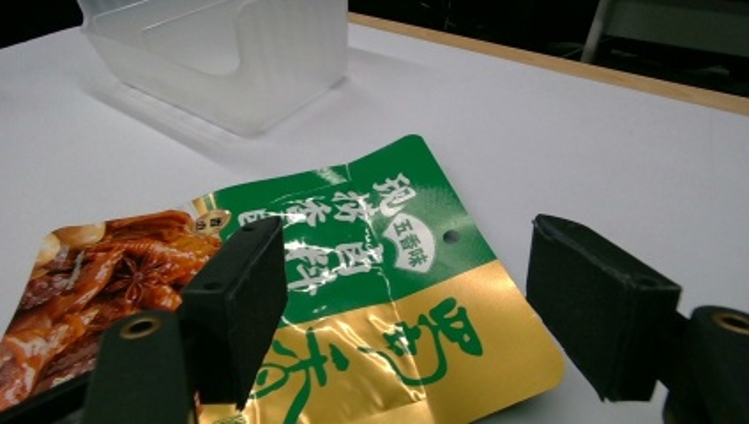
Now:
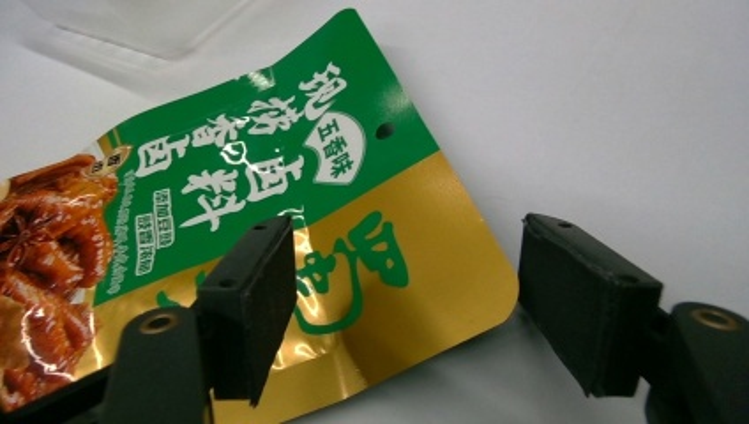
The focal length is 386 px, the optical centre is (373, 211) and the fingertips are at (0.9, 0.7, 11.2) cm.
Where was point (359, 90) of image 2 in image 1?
[427, 201]
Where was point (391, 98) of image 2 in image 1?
[454, 212]
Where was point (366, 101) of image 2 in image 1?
[433, 210]
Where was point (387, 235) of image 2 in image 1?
[462, 317]
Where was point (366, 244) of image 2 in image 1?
[445, 321]
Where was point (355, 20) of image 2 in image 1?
[421, 144]
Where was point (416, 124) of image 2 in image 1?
[476, 236]
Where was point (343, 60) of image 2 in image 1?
[411, 174]
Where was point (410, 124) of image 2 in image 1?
[472, 235]
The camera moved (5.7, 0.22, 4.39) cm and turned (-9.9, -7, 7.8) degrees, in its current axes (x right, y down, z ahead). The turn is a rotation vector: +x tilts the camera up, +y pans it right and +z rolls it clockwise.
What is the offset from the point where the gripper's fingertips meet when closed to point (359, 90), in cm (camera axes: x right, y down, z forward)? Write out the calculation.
Same point in image 1: (427, 201)
Lens distortion: small
With the camera's turn undone = (427, 201) rotated by (9.9, 7, -7.8) degrees = (471, 121)
Parallax in x = 471 − 359 = 112 px
Pixels from centre = 471 − 373 = 98 px
Depth = (focal length × move right − pixels from centre × move ahead) ÷ parallax = (386 × 5.7 − 98 × 4.39) ÷ 112 = (2200.2 − 430.22) ÷ 112 = 1769.98 ÷ 112 = 15.8 cm
Right of the camera = (x − centre x) × depth ÷ focal length = (359 − 373) × 15.8 ÷ 386 = -0.6 cm
Down from the camera = (y − centre y) × depth ÷ focal length = (90 − 211) × 15.8 ÷ 386 = -5.0 cm
Offset = (right, down, depth) − fingertips = (-0.6, -5.0, 15.8) − (0.9, 0.7, 11.2) = (-1.5, -5.7, 4.6) cm
Would the fingertips close on that exact spot? no
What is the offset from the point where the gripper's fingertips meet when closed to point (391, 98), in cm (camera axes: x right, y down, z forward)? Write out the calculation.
Same point in image 1: (454, 212)
Lens distortion: small
With the camera's turn undone = (454, 212) rotated by (9.9, 7, -7.8) degrees = (501, 129)
Parallax in x = 501 − 391 = 110 px
Pixels from centre = 501 − 373 = 128 px
Depth = (focal length × move right − pixels from centre × move ahead) ÷ parallax = (386 × 5.7 − 128 × 4.39) ÷ 110 = (2200.2 − 561.92) ÷ 110 = 1638.28 ÷ 110 = 14.9 cm
Right of the camera = (x − centre x) × depth ÷ focal length = (391 − 373) × 14.9 ÷ 386 = 0.7 cm
Down from the camera = (y − centre y) × depth ÷ focal length = (98 − 211) × 14.9 ÷ 386 = -4.4 cm
Offset = (right, down, depth) − fingertips = (0.7, -4.4, 14.9) − (0.9, 0.7, 11.2) = (-0.2, -5.1, 3.7) cm
Would the fingertips close on that exact spot? no
